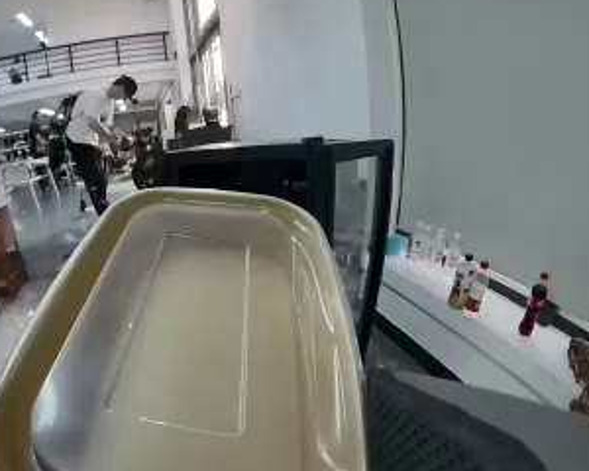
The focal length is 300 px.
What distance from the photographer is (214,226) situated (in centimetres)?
14.2

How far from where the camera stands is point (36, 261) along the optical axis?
6.947 ft

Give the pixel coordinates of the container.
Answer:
(193,367)

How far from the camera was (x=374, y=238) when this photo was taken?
1105 millimetres

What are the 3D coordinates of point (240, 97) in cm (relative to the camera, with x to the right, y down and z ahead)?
(-55.6, -166.2, 338.1)

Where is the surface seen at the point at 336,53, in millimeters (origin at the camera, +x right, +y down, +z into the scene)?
(339, -1138, 1834)

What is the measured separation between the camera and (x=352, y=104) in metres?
1.84

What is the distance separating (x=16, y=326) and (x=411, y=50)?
323.5 centimetres

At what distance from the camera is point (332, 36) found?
5.957 feet

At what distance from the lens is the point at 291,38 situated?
7.275ft

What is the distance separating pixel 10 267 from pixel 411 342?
3150 millimetres

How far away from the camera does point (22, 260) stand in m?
2.00

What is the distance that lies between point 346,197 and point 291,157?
19.1 cm

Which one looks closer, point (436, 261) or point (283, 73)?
point (436, 261)

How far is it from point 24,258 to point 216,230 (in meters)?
3.23

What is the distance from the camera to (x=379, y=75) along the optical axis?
168.7 cm
